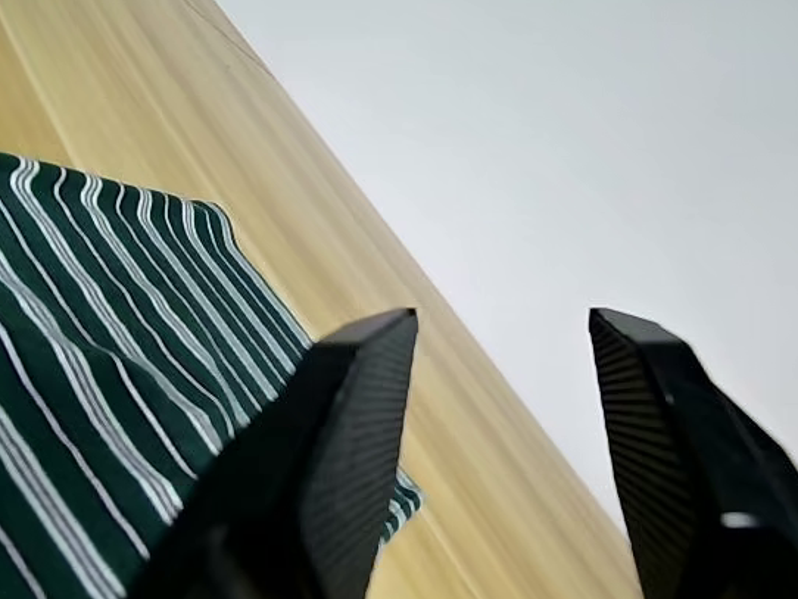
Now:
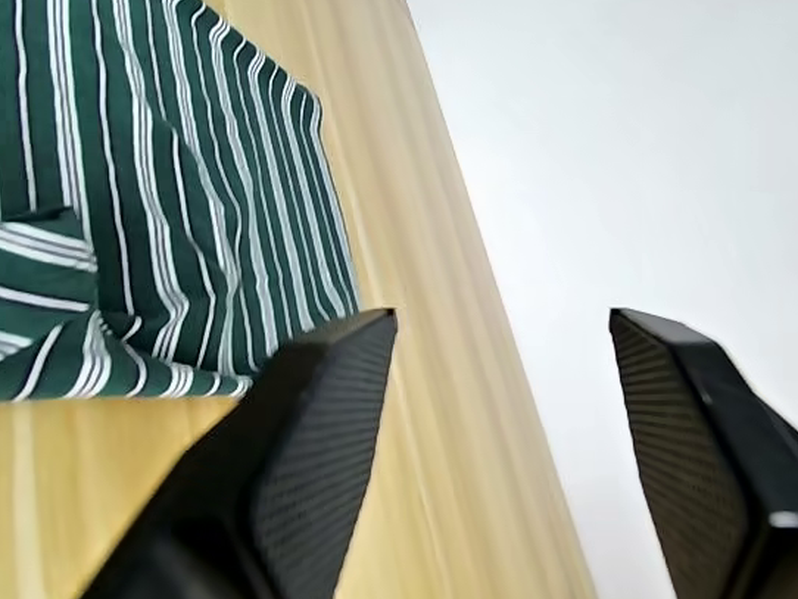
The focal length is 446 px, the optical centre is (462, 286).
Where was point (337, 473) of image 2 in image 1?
on the gripper
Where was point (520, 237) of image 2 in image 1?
[474, 244]
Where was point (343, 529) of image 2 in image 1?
on the gripper
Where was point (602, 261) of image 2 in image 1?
[564, 239]
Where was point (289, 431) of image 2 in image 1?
on the gripper
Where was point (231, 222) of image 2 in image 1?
[163, 359]
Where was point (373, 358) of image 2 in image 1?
on the gripper
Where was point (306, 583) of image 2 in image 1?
on the gripper
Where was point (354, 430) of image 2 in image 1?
on the gripper
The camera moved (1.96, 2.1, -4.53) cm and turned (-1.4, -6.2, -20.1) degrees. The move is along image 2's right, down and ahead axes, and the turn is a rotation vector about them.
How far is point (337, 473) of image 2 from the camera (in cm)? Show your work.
In image 1: it moves with the camera, so can't triangulate
Depth by eye ≈ 7.2 cm
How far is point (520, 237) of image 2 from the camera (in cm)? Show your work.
In image 1: (474, 244)
Lens distortion: small
Corrected for the turn = (474, 244) rotated by (1.4, 6.2, 20.1) degrees = (538, 248)
Shift in x = 538 − 520 = 18 px
Pixels from centre = 538 − 462 = 76 px
Depth = (focal length × move right − pixels from centre × move ahead) / shift = (446 × 1.96 − 76 × (-4.53)) / 18 = (874.16 − (-344.28)) / 18 = 1218.44 / 18 = 67.7 cm
